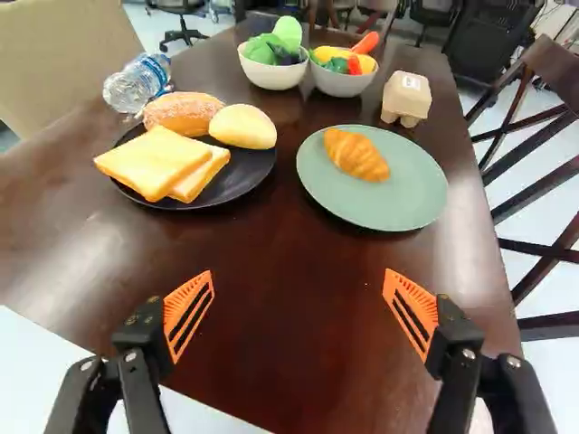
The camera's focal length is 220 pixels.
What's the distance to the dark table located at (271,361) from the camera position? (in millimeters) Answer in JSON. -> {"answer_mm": 212}
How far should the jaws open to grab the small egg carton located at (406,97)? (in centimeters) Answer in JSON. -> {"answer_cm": 9.8}
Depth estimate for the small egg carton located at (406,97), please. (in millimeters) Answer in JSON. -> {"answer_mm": 442}
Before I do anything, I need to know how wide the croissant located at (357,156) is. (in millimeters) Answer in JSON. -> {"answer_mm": 66}
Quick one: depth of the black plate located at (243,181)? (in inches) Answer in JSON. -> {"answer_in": 13.3}
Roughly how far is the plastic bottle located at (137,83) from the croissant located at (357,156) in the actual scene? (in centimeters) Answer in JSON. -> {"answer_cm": 42.9}
